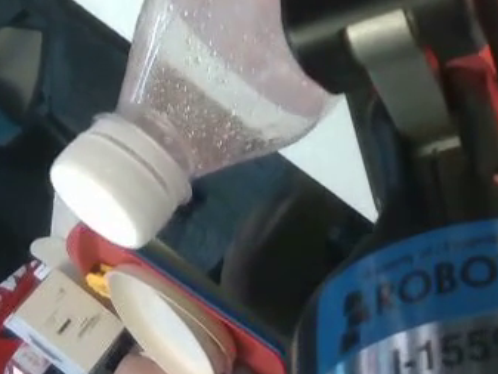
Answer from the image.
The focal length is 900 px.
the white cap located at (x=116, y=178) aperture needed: 3 centimeters
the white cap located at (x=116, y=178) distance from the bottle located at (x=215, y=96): 3 centimeters
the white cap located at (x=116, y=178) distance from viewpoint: 23 centimeters
